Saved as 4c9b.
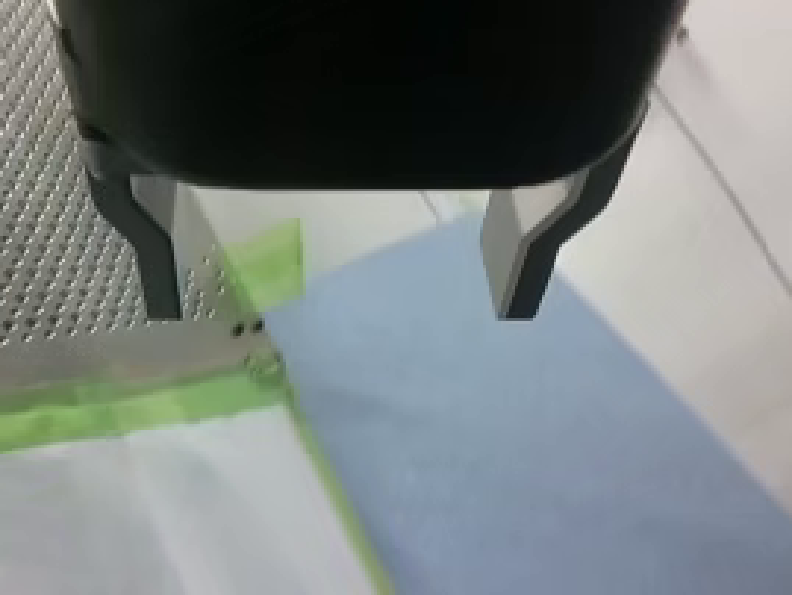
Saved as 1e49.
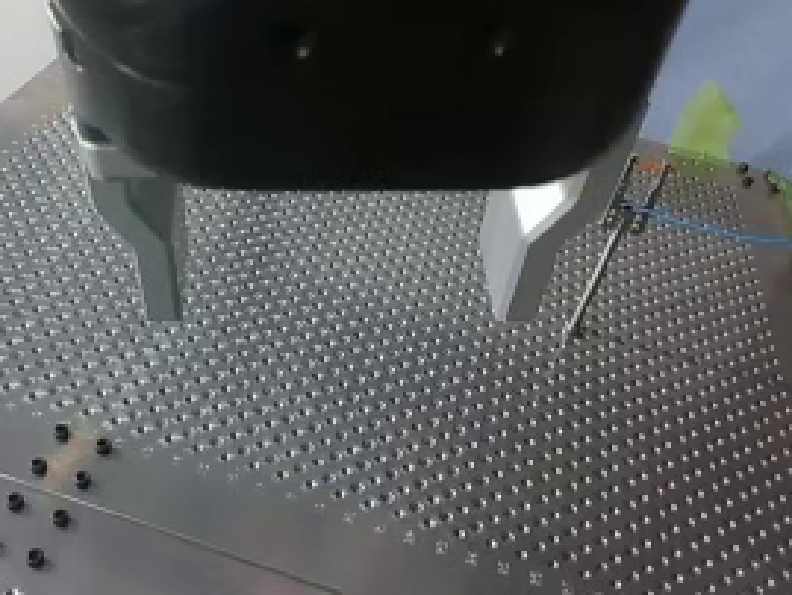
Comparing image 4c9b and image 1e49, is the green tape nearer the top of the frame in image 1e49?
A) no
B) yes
B)
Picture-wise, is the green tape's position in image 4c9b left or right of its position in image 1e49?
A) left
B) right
A)
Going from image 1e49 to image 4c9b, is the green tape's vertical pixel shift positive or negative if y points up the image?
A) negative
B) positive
A)
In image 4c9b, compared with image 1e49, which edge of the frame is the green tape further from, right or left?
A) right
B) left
A)
